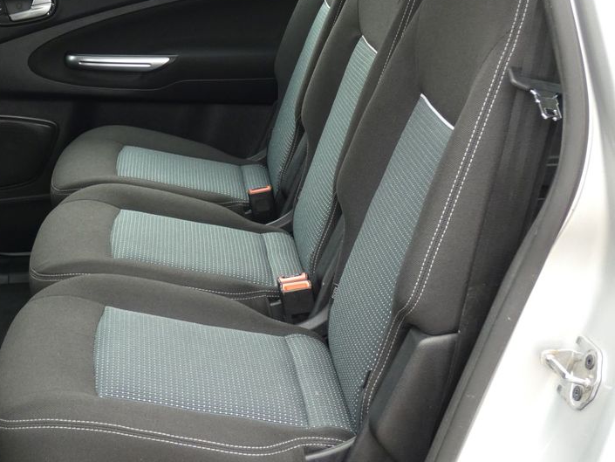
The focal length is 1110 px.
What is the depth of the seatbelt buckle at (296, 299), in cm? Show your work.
Edges: (293, 275), (301, 320)
True size ≈ 7.4 cm
Size in the image = √((301 - 293)² + (320 - 275)²) = 46 px
Distance from the camera = focal length × true size / size in the image = 1110 × 7.4 / 46 = 178.6 cm
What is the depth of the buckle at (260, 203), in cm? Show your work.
Edges: (267, 184), (267, 222)
True size ≈ 7.5 cm
Size in the image = 222 - 184 = 38 px
Distance from the camera = focal length × true size / size in the image = 1110 × 7.5 / 38 = 219.1 cm
